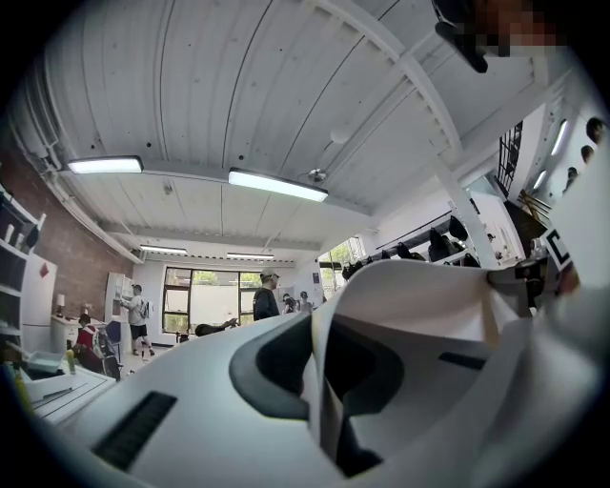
### Using depth, how far is point (x=258, y=137) from point (x=280, y=265)? In m, please.
4.27

### From where this photo was taken, how far away is point (x=258, y=137)? In m, please.
1.27

### What is the distance between the camera and point (x=386, y=201)? In m, please.
2.41

### What is the distance between the camera and point (x=280, y=265)? In m, please.
5.05

